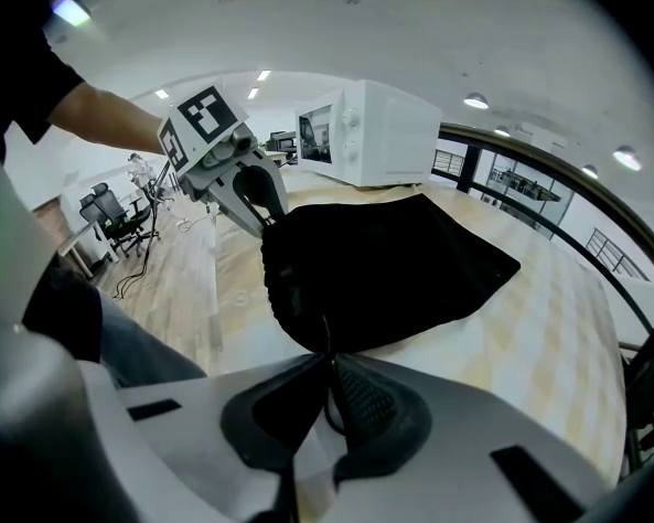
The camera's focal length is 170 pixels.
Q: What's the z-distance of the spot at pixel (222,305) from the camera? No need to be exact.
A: About 142 millimetres
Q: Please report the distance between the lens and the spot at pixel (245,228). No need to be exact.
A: About 204 millimetres
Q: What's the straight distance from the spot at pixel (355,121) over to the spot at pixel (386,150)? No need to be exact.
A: About 100 millimetres
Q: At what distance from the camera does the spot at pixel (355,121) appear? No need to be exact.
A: About 303 millimetres
